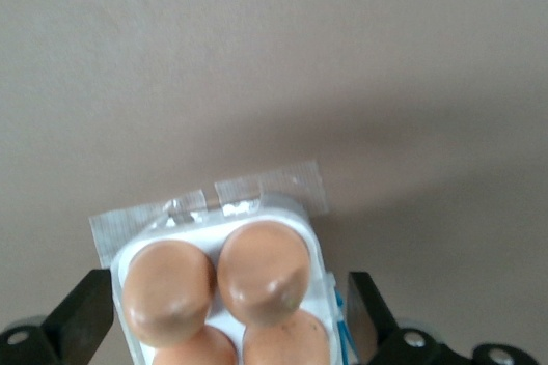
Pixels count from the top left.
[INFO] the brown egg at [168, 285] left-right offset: Left by 2.7 centimeters
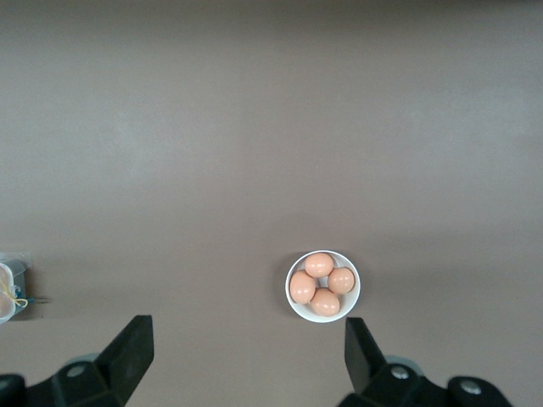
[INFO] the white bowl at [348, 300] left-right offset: Right by 13.7 centimeters
